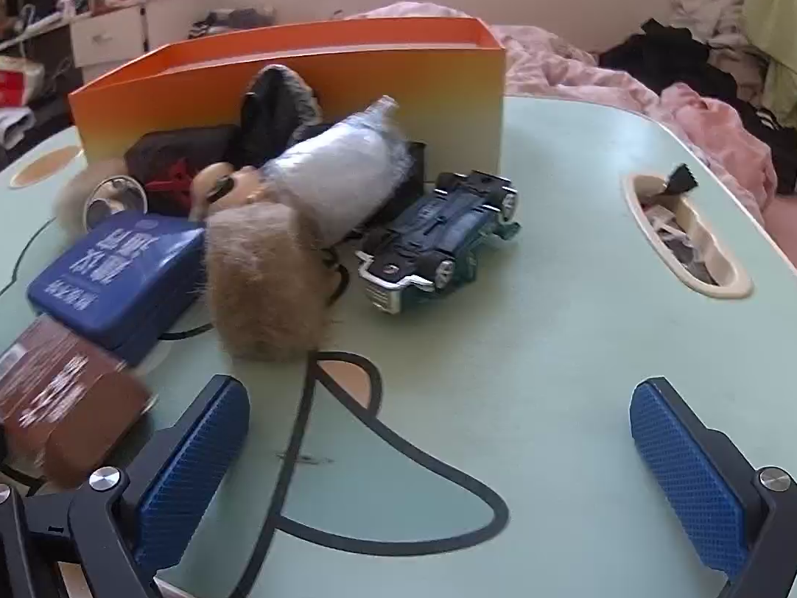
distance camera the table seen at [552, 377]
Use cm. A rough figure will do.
The camera sees the table seen at [552, 377] at a depth of 13cm.
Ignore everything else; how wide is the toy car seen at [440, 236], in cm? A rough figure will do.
The span of the toy car seen at [440, 236] from edge to edge is 3cm.
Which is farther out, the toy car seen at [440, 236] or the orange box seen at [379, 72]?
Of the toy car seen at [440, 236] and the orange box seen at [379, 72], the more remote from the camera is the orange box.
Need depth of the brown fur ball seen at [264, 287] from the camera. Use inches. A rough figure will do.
In this image, the depth of the brown fur ball seen at [264, 287] is roughly 5in.
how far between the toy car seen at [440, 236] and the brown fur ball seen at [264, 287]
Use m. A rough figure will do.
The direct distance between the toy car seen at [440, 236] and the brown fur ball seen at [264, 287] works out to 0.06m.
